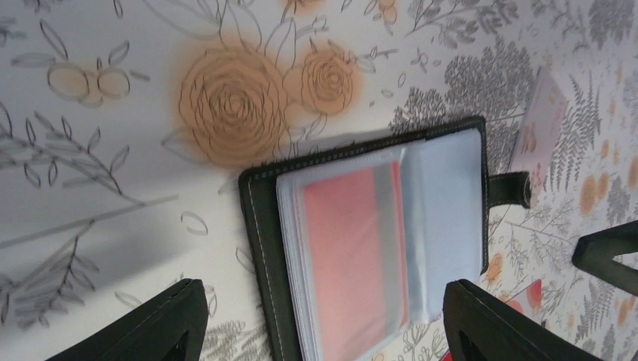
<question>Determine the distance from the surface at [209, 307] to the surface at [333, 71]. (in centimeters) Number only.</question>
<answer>10.5</answer>
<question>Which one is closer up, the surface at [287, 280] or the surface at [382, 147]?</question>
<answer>surface at [287, 280]</answer>
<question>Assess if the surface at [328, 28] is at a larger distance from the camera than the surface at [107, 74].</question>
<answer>Yes.</answer>
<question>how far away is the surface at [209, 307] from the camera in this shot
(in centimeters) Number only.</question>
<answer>11.8</answer>
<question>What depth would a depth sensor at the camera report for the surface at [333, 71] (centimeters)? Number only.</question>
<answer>13.7</answer>
